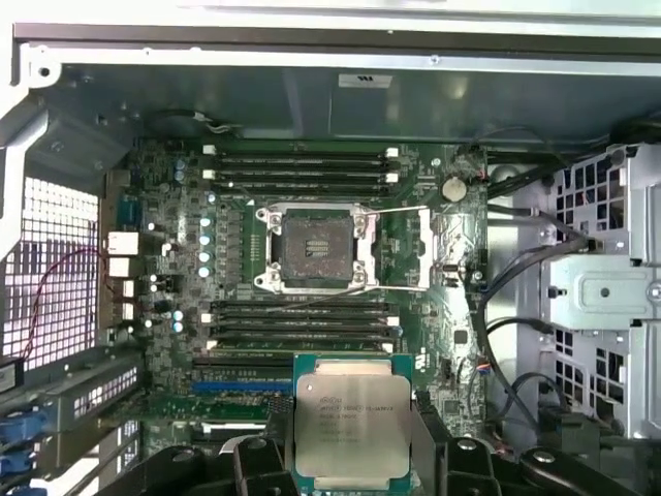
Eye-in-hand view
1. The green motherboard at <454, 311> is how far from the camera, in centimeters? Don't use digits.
thirty-four centimetres
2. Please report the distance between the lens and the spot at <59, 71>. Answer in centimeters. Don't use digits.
twenty centimetres
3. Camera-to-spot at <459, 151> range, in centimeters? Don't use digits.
thirty-five centimetres
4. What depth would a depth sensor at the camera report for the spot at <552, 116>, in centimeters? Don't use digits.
twenty-eight centimetres
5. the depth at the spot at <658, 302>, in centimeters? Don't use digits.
twenty-six centimetres
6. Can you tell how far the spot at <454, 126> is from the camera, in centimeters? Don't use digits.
thirty-one centimetres
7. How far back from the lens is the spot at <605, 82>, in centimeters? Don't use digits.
twenty-one centimetres
